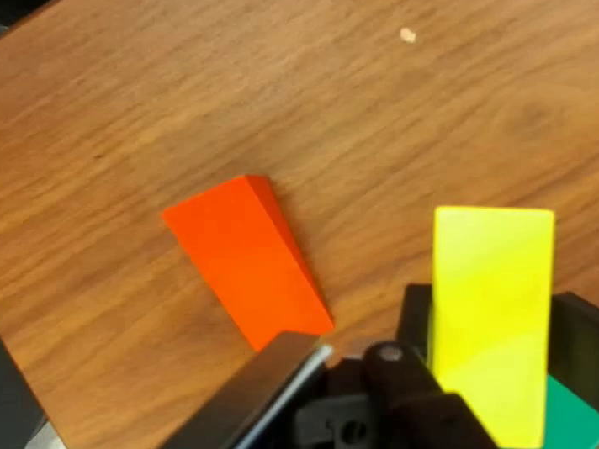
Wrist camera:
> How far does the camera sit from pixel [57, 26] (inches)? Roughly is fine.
9in
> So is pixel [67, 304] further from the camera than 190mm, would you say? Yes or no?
Yes
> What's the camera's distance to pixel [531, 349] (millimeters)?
149mm
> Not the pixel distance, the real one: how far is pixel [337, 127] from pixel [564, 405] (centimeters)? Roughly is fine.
12cm
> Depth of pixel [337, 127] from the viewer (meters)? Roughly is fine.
0.21m
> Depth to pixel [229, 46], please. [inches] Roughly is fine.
9in
